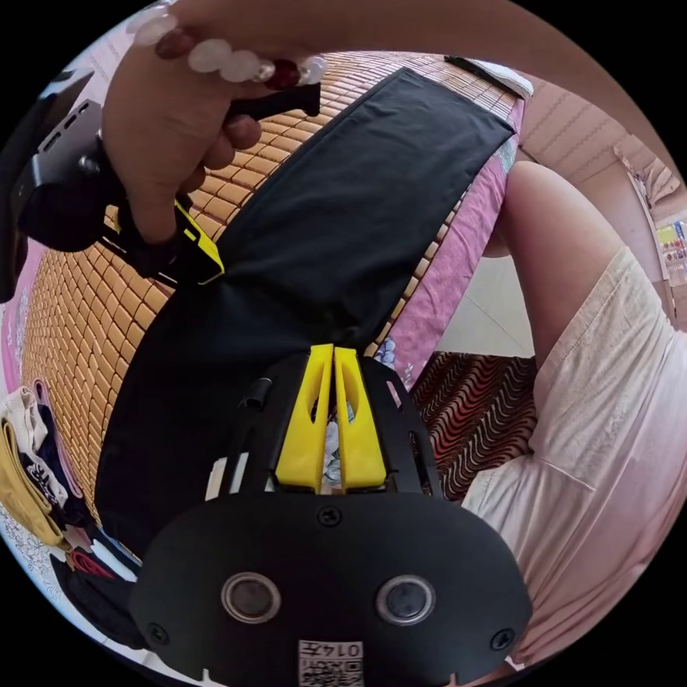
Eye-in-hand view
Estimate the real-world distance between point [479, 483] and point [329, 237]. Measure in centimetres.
About 31.5 centimetres.
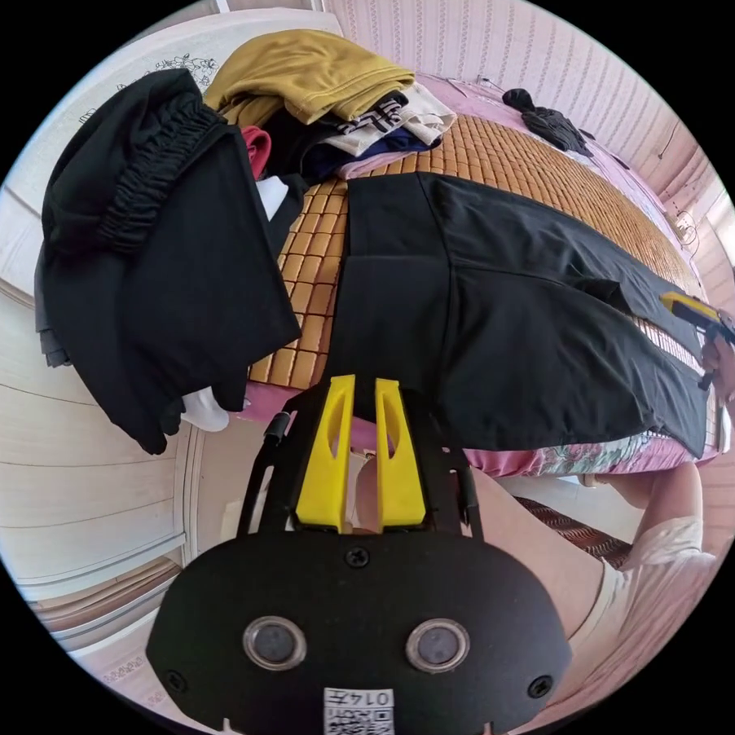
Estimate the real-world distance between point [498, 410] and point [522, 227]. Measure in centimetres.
About 26.5 centimetres.
